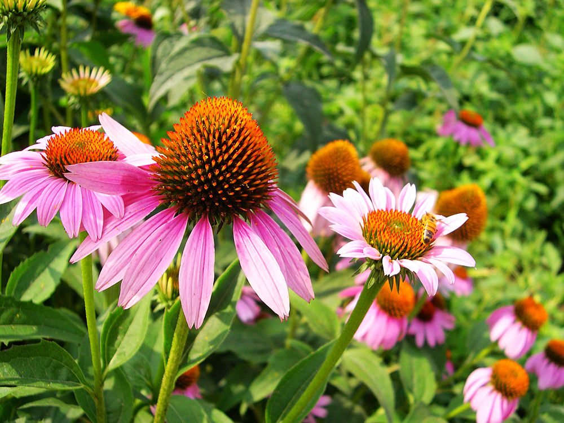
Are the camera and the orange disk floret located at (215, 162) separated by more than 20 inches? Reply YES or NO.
NO
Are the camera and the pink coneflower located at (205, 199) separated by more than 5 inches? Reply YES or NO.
YES
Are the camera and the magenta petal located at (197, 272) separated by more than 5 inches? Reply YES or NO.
YES
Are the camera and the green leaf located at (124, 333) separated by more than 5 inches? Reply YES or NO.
YES
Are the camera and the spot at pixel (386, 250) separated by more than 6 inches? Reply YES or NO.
YES
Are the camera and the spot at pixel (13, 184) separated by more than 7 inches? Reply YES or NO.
YES
